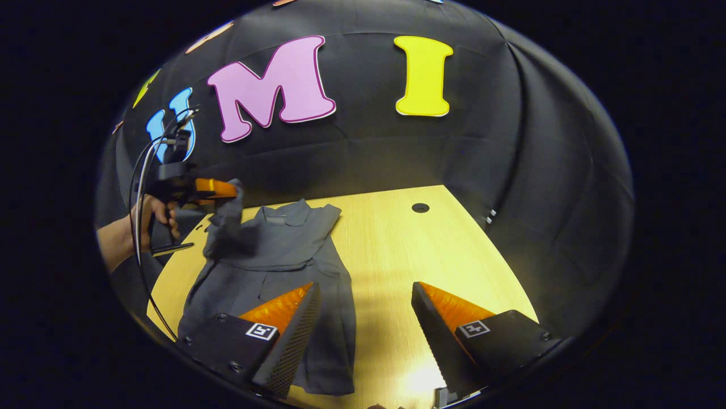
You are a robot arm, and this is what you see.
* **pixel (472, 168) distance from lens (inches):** 24.3
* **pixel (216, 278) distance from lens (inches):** 13.7
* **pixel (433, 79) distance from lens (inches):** 14.9
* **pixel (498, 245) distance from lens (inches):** 26.7
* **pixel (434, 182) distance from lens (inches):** 25.8
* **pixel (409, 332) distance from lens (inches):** 9.3
